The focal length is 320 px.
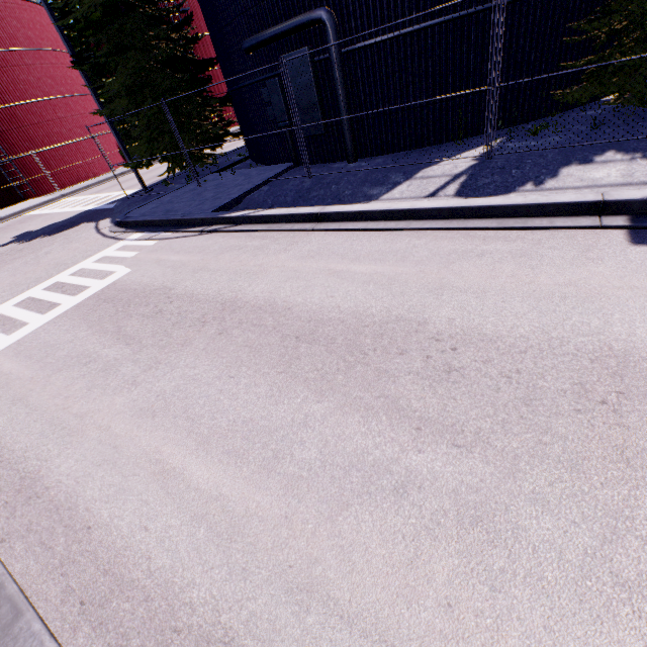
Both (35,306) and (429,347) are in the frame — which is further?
(35,306)

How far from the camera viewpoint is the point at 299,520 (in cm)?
252

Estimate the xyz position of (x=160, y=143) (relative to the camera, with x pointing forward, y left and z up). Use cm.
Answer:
(1379, 696, 769)

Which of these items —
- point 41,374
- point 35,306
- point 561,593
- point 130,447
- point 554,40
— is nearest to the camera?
point 561,593

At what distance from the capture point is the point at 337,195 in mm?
9320

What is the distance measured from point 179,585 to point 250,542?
0.55 meters

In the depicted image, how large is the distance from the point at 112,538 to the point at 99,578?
0.29m

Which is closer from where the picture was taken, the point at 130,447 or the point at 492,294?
the point at 130,447

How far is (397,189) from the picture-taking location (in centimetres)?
845

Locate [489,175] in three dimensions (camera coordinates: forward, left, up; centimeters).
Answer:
(752, -387, 344)

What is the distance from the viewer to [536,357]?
3213 mm

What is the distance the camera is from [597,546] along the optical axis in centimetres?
200

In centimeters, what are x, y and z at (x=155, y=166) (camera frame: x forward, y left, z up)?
(2650, 1379, 1288)

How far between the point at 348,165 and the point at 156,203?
7.51m

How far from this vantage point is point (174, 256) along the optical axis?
26.4ft

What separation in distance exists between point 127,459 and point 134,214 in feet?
36.3

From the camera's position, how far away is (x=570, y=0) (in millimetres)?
8398

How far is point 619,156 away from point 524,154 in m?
1.81

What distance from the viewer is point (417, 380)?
10.9 ft

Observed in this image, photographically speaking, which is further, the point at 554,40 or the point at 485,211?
the point at 554,40

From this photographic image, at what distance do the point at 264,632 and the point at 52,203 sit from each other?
96.0ft

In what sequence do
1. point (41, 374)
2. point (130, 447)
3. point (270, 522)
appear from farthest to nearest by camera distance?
point (41, 374), point (130, 447), point (270, 522)

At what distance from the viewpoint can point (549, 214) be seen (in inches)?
206
